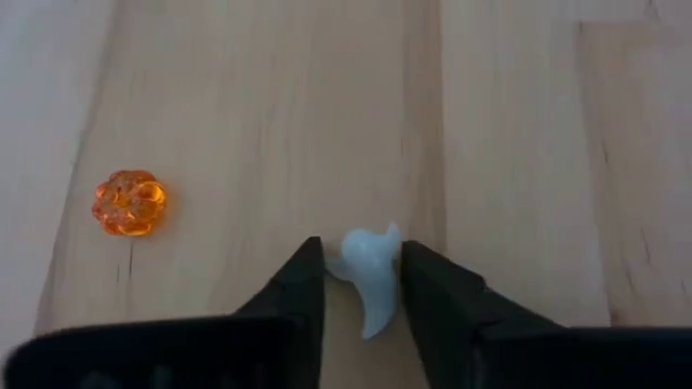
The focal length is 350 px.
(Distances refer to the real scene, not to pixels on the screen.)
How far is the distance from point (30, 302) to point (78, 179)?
0.143 ft

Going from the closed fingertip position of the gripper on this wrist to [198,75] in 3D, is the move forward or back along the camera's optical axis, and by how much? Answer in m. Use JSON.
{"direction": "forward", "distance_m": 0.021}

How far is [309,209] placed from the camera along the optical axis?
114mm

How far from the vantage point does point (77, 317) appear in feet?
0.374

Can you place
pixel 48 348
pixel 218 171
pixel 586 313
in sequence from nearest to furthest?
pixel 48 348 < pixel 586 313 < pixel 218 171

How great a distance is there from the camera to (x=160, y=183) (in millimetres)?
119

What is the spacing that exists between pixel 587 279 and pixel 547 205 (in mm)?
23

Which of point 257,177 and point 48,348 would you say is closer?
point 48,348

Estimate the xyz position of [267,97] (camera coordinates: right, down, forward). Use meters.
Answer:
(-0.029, -0.036, 0.125)

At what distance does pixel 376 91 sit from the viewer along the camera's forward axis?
0.395 feet

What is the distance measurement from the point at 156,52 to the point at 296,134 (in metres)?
0.068

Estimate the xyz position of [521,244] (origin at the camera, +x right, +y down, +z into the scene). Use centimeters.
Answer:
(5.2, 1.4, 10.4)

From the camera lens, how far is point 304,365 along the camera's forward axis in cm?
6.2

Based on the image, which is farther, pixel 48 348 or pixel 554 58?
pixel 554 58

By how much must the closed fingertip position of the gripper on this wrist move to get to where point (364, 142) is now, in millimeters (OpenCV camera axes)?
(-5, -38, 7)

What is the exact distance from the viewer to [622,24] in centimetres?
11.6

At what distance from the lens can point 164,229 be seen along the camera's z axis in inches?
4.63

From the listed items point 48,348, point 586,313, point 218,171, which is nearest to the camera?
point 48,348

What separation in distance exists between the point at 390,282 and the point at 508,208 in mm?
43

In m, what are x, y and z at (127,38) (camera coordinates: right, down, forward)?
(-0.088, -0.064, 0.138)

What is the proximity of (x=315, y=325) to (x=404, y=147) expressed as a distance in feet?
0.212

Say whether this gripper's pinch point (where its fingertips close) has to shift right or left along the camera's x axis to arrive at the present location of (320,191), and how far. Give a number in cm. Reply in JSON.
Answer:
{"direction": "left", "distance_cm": 1.9}

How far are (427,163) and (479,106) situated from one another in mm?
26

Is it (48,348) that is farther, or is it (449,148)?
(449,148)

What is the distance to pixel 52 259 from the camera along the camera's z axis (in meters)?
0.120

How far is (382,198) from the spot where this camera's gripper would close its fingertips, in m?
0.019

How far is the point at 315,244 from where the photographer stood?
0.098 meters
